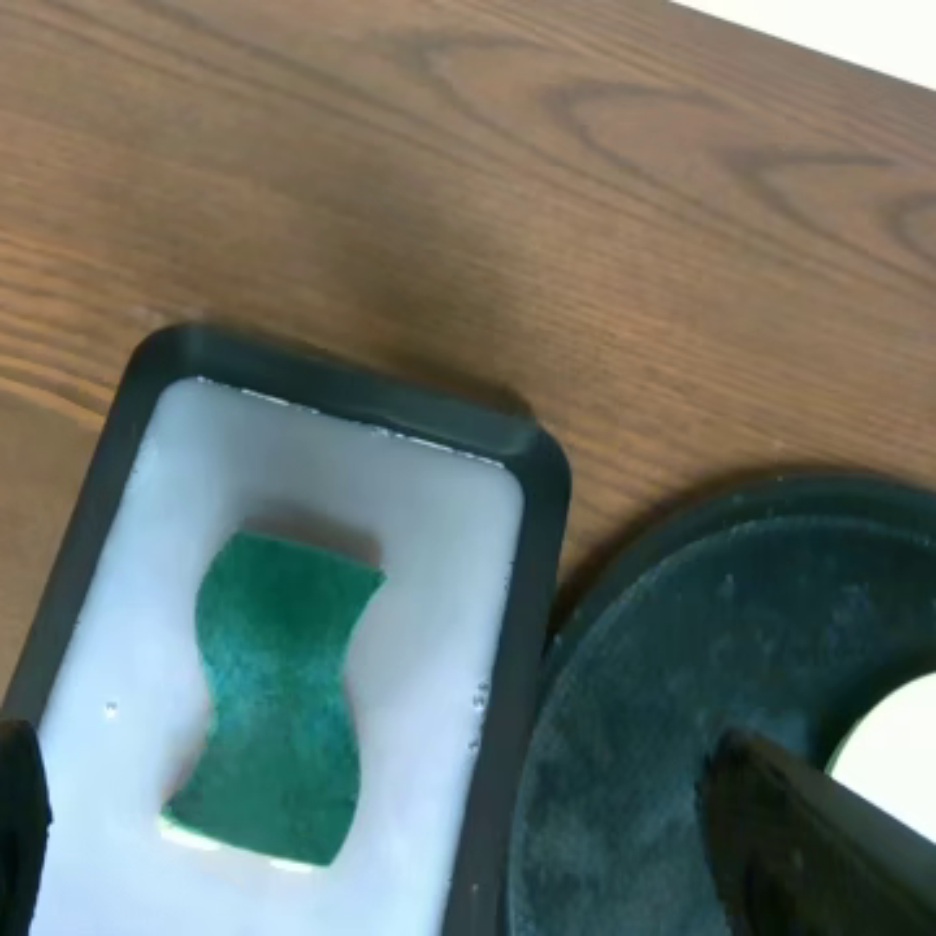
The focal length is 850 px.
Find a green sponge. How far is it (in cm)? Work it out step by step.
Pixel: (269, 796)
Edge pixels: (253, 850), (301, 545)
Size in pixels = sqrt((301 - 253)**2 + (850 - 545)**2) = 309 px
Real size ~ 11.4 cm
Depth = focal length * real size / size in pixels = 850 * 11.4 / 309 = 31.4 cm
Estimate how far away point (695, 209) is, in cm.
45.1
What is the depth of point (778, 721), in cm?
37.2
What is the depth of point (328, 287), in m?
0.404
